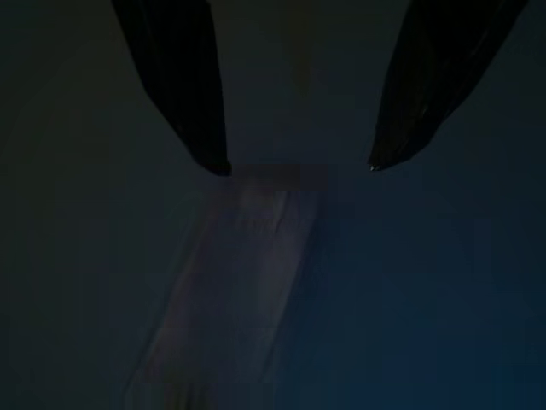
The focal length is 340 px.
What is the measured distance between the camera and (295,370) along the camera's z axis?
0.149 meters

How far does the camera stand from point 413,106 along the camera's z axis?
77mm

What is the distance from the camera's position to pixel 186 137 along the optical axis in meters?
0.080

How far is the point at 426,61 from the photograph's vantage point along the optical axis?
2.80 inches
